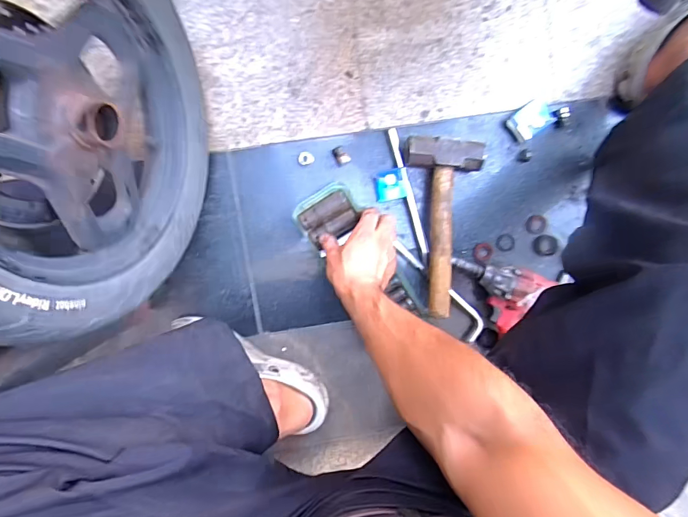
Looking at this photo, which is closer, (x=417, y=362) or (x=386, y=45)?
(x=417, y=362)

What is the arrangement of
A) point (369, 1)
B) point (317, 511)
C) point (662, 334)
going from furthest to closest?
point (369, 1) > point (317, 511) > point (662, 334)

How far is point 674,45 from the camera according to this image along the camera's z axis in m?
0.562

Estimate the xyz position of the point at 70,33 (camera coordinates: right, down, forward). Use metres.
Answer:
(-0.269, -0.221, 0.403)

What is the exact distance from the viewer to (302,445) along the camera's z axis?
2.267ft

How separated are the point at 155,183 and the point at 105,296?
0.171 meters

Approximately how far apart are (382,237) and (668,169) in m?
0.330

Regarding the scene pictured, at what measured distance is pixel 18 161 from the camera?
37.9cm

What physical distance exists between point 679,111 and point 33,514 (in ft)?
2.312

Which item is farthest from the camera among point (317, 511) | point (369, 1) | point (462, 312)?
point (462, 312)

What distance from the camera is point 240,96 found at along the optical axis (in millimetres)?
631

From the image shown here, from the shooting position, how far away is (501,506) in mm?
257

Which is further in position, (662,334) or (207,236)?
(207,236)

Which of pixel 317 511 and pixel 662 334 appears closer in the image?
pixel 662 334

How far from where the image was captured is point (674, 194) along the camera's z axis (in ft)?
1.302

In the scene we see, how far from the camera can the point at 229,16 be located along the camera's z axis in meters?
0.616

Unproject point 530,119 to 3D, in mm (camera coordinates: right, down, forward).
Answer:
(290, -215, 634)

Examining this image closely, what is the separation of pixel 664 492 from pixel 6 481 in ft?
1.606

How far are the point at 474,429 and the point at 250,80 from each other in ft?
1.858

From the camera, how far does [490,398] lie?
1.042 ft

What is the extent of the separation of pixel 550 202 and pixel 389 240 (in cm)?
30.1

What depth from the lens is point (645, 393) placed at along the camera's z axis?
316 mm

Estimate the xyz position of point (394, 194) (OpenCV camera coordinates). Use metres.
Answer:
(0.079, -0.100, 0.635)
